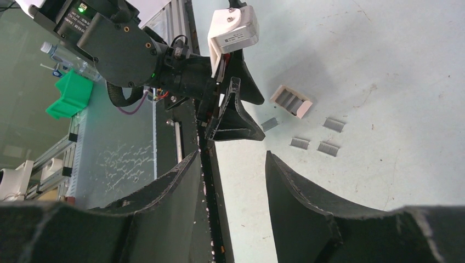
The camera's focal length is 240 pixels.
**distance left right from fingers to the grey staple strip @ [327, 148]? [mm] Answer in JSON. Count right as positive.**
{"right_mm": 129}

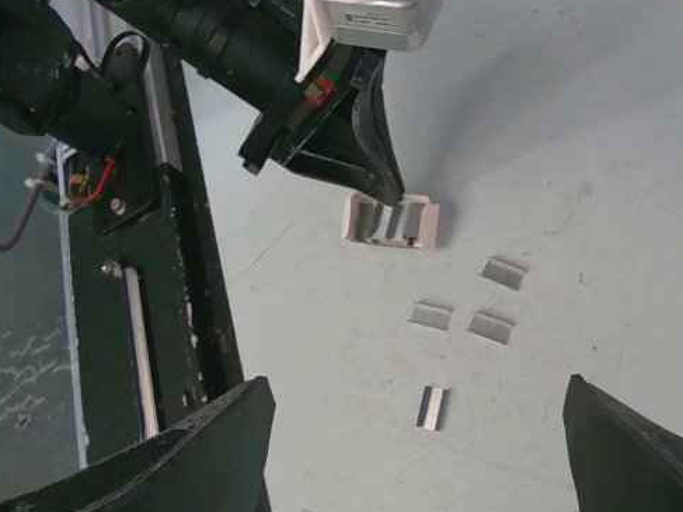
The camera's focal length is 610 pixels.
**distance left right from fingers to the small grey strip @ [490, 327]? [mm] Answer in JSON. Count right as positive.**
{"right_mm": 43}

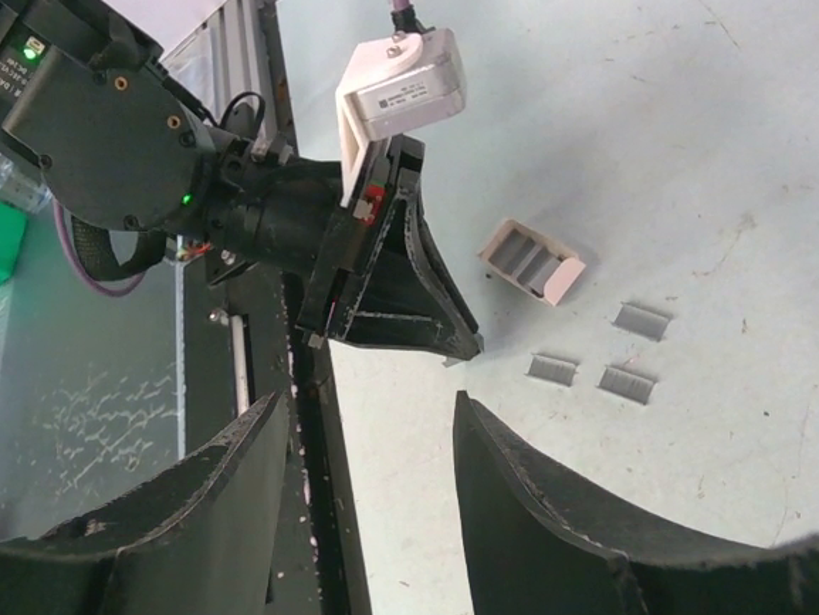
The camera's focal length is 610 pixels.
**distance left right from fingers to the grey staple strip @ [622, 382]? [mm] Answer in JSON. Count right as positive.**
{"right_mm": 132}

